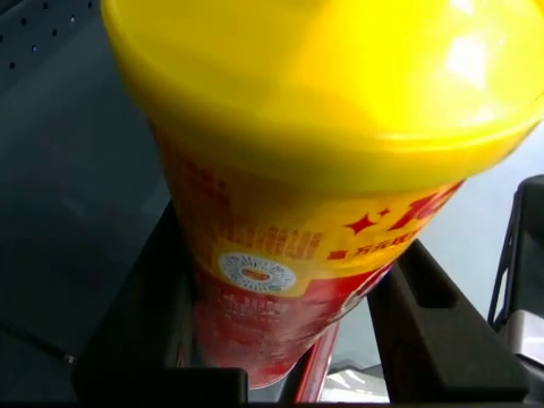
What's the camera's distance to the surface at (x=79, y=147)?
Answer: I'd say 278mm.
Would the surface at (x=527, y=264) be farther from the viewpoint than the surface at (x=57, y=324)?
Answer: Yes.
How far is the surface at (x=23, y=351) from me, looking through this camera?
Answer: 204mm, roughly.
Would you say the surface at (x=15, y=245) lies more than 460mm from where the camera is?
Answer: No.
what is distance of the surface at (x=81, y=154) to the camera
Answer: 275mm or so.
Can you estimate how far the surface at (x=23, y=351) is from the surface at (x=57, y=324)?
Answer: 22mm
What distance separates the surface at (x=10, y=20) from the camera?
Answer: The surface at (x=10, y=20) sits about 274mm away.
